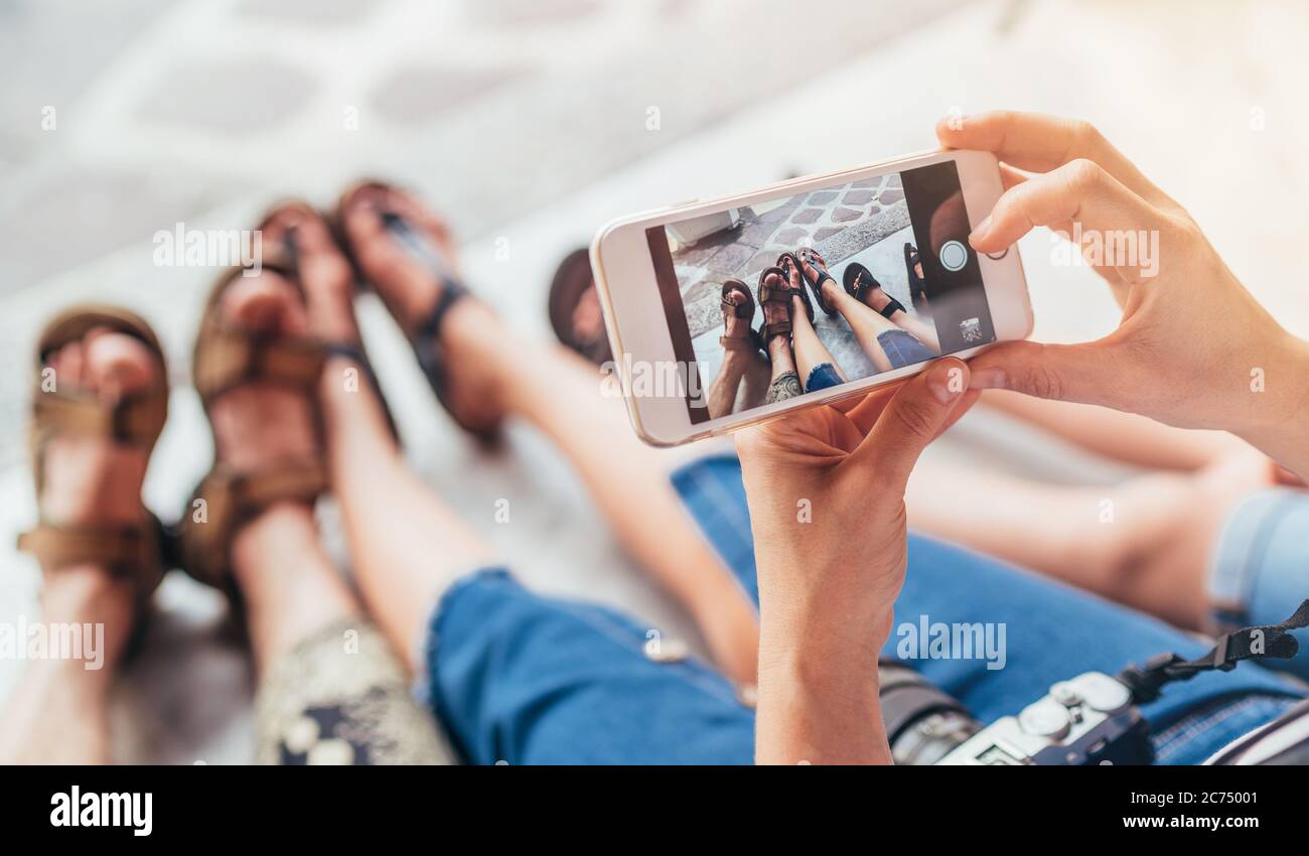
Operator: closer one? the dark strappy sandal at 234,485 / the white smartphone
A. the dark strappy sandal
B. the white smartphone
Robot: B
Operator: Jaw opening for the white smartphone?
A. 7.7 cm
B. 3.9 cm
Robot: A
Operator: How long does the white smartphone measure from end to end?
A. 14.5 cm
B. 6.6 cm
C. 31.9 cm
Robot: A
